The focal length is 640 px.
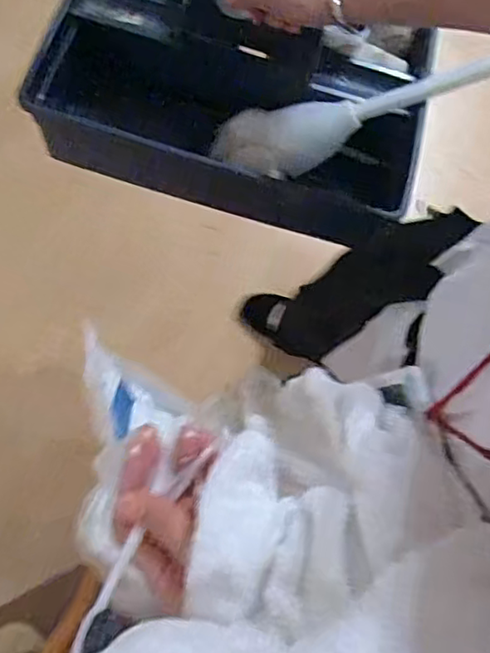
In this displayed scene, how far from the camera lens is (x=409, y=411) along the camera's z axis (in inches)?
15.64

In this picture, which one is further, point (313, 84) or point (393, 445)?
point (313, 84)

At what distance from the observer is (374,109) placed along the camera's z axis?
1.982 feet

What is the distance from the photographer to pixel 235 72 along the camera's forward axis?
0.625 metres

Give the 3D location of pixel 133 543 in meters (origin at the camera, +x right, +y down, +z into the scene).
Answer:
(-0.060, 0.114, 0.376)

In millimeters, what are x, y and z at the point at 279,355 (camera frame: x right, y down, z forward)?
(75, 53, 1386)

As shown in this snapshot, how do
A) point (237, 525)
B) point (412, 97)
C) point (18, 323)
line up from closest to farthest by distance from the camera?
1. point (237, 525)
2. point (412, 97)
3. point (18, 323)

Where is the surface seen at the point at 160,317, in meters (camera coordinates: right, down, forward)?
(-0.178, -0.028, 1.377)

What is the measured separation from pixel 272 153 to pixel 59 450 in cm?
89.9

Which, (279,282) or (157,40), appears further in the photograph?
(279,282)

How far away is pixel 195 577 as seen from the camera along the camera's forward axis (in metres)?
0.345

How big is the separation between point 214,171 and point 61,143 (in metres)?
0.165

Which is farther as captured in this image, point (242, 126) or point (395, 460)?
point (242, 126)

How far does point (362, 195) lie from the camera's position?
0.671m

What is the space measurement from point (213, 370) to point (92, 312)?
285 millimetres

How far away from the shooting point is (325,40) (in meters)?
0.623

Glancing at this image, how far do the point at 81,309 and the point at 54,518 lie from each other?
0.397m

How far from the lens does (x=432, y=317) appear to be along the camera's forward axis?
40.7cm

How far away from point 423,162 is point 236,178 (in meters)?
0.231

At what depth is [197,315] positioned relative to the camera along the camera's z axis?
1.383 meters

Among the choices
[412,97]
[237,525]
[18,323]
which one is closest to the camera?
[237,525]

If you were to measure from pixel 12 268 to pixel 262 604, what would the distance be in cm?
111.5

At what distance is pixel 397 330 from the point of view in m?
0.477
